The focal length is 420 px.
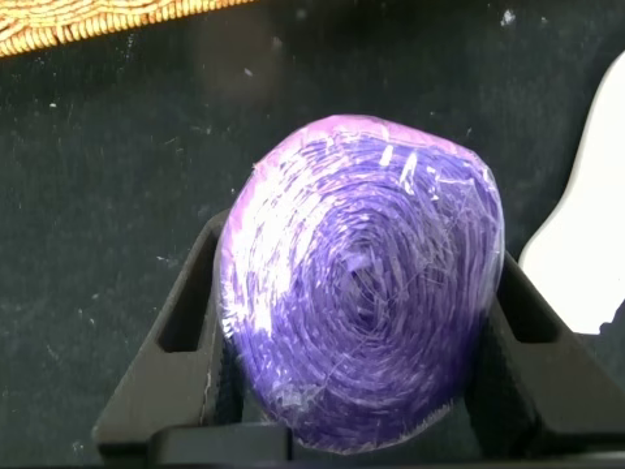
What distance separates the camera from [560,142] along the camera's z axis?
0.614 feet

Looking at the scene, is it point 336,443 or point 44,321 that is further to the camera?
point 44,321

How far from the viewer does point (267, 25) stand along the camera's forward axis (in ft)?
0.575

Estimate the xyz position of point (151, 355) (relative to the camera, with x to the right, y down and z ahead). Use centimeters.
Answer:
(-2.9, 2.1, 7.4)

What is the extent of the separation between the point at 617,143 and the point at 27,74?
24.4 cm

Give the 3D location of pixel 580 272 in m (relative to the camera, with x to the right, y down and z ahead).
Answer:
(0.107, 0.015, 0.170)

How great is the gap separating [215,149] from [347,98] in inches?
2.39

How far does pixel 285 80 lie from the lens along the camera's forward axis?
0.586 ft

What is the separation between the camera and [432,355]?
80 millimetres

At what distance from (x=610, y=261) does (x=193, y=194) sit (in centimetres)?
17.3

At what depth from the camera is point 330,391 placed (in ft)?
0.255

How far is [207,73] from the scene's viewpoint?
0.176 m

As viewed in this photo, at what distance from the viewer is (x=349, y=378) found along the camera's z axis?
7.8 centimetres

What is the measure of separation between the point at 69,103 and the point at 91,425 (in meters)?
0.144

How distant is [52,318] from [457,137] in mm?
197

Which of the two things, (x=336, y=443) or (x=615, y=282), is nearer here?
(x=336, y=443)

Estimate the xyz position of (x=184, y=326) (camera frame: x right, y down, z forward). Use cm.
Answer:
(-2.5, 1.8, 8.3)

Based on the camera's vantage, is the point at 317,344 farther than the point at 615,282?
No

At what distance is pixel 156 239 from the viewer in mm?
184

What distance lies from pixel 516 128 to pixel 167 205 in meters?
0.157

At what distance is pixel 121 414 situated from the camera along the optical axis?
6.5 cm
